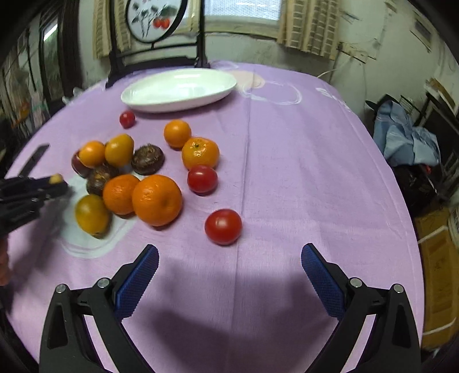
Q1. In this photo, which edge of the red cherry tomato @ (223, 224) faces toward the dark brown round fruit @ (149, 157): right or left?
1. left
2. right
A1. 1

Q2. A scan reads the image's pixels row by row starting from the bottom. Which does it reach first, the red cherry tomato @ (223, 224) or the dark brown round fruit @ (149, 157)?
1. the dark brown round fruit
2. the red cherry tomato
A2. 2

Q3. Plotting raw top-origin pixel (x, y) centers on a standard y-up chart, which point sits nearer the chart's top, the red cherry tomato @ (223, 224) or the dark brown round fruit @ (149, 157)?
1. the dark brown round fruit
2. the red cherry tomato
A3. 2

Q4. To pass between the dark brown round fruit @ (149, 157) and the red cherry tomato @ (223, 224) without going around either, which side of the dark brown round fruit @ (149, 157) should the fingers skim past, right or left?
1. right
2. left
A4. 1

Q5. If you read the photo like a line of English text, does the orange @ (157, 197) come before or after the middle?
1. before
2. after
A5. 1

